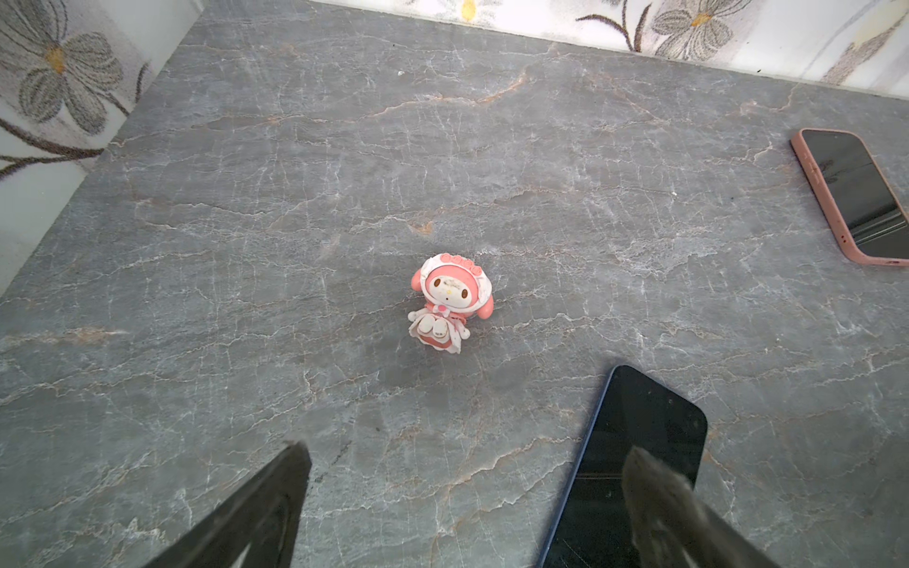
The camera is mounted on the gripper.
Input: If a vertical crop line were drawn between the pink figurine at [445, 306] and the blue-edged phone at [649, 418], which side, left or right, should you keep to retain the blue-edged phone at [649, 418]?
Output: right
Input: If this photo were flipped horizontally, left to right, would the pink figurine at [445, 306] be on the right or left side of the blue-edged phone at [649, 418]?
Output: right
